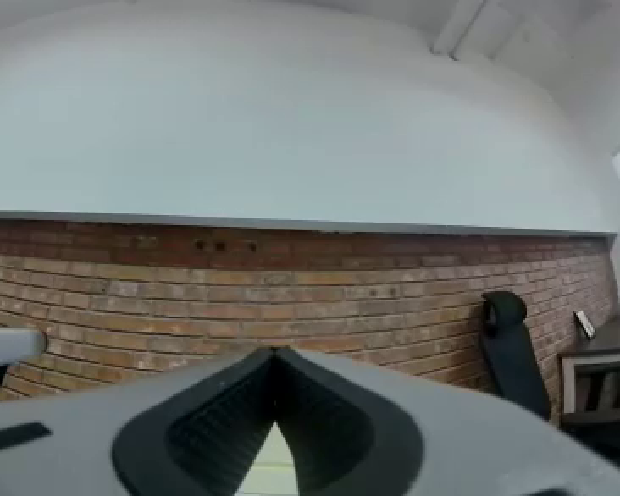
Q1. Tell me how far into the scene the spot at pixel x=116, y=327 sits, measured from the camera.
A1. 695 mm

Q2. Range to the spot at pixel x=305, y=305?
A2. 883 mm

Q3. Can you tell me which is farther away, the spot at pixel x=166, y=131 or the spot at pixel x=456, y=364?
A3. the spot at pixel x=456, y=364

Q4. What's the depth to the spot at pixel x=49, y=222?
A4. 710 mm

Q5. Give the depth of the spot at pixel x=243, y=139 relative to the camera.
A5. 865 mm

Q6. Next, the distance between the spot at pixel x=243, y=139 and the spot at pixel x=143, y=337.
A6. 780 mm

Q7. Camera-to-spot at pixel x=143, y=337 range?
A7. 713 mm

